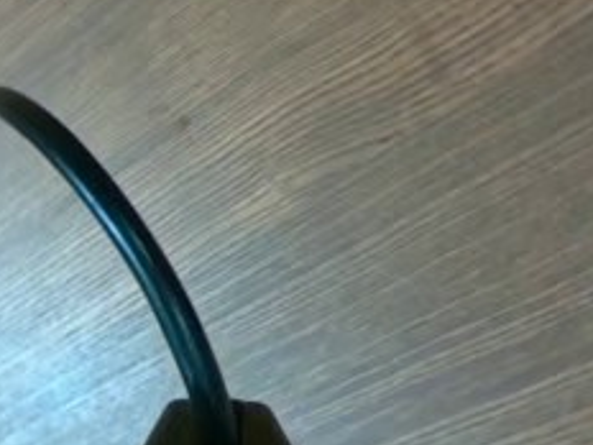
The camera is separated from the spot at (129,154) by 13.2 in.
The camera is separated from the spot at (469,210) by 11.6 in.
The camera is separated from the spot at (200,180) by 12.8 in.
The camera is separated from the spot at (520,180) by 11.3 in.
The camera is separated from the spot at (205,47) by 12.8 in.
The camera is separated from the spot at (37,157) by 13.8 in.
